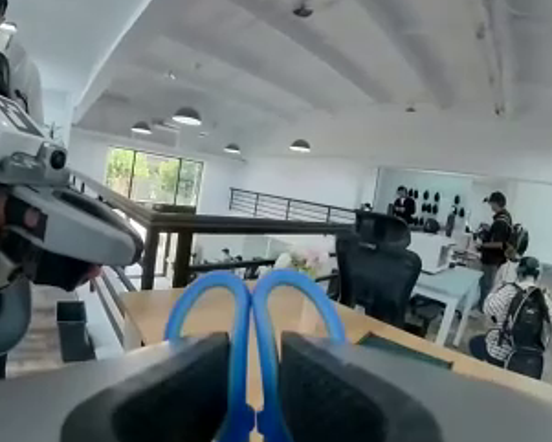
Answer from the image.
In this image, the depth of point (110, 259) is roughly 0.20 m.
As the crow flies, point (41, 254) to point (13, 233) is 0.03 m.
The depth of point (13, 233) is 0.18 m.
